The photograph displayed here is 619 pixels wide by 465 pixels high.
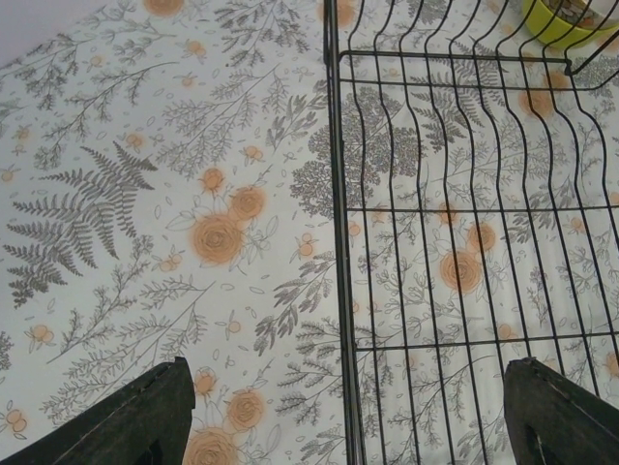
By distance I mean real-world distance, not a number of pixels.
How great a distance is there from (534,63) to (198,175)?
0.385 metres

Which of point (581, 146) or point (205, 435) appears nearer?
point (205, 435)

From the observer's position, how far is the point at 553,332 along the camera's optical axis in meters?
0.364

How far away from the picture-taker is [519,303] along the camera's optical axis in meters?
0.370

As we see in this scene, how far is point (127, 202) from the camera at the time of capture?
1.236 feet

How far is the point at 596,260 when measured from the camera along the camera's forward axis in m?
0.386

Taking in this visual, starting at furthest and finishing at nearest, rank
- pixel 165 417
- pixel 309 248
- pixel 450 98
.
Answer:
1. pixel 450 98
2. pixel 309 248
3. pixel 165 417

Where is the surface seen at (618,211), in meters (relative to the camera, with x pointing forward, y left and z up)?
(0.404, -0.317, 0.021)

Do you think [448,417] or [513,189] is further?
[513,189]

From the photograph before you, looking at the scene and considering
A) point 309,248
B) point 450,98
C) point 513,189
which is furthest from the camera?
point 450,98

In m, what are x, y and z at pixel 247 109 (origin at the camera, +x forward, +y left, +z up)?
(0.411, 0.060, 0.119)

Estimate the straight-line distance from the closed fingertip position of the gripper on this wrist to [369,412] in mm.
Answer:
271

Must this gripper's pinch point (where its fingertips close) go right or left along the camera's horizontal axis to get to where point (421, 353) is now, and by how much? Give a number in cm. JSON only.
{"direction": "right", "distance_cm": 8.7}

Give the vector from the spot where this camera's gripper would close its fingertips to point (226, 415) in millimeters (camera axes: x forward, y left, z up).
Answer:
(236, 73, -108)

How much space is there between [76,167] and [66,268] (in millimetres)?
92

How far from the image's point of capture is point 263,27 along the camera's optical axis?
0.441 metres

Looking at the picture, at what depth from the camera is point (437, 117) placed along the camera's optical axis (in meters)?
0.422

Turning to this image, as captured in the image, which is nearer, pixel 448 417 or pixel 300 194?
pixel 448 417

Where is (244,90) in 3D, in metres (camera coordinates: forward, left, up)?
(0.417, 0.064, 0.140)

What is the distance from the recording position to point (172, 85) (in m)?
0.414

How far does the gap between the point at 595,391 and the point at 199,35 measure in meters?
0.507

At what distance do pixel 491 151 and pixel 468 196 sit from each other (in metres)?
0.059

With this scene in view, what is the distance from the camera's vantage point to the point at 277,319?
1.162 ft

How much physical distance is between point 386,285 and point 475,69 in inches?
10.35

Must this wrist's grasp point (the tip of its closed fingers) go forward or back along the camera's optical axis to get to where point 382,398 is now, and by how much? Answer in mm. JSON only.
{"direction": "forward", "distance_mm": 246}

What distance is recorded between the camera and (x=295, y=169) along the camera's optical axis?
1.298 ft

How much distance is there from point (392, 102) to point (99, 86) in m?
0.285
